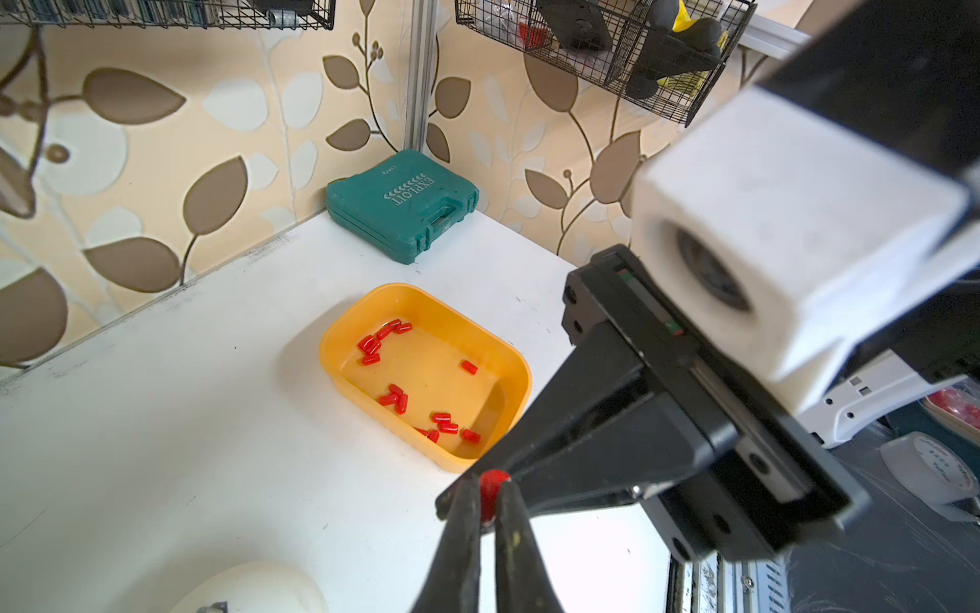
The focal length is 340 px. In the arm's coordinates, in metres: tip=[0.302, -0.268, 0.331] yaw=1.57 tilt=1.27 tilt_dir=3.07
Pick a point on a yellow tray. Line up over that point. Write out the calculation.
Yellow tray: pixel (485, 399)
Going straight down, the gripper lands at: (489, 498)
Gap right in the picture: about 0.065 m
Gap up in the picture: about 0.216 m
Picture right, in the arm's axes = (cos(yaw), sin(yaw)) = (cos(1.57), sin(1.57)) = (0.001, 1.000)
Picture up, in the arm's axes = (-sin(yaw), cos(yaw)) = (-1.000, 0.001)
Move = gap right * picture right + gap up * picture up = 0.065 * (0.001, 1.000) + 0.216 * (-1.000, 0.001) = (-0.216, 0.065) m
New position = tip + move = (0.302, -0.268) + (-0.216, 0.065) = (0.086, -0.203) m
Distance to move = sqrt((-0.216)^2 + 0.065^2) = 0.226 m
Lined up before moving (within 0.02 m)? 0.226 >= 0.02, so no
